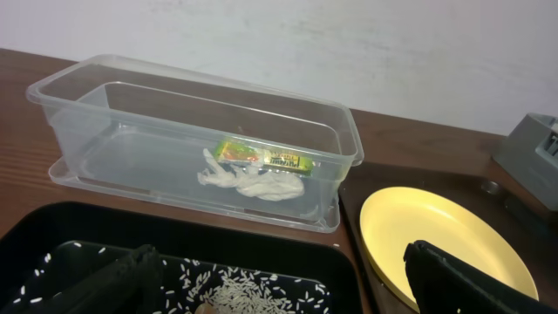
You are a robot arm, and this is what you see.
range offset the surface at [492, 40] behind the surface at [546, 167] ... 9.3 cm
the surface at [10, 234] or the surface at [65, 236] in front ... the surface at [10, 234]
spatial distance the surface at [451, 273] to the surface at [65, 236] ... 28.8 cm
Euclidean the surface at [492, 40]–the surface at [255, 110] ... 51.7 cm
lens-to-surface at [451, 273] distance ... 6.9 cm
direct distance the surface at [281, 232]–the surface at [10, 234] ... 22.0 cm
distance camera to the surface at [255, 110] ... 37.6 cm
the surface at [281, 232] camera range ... 30.3 cm
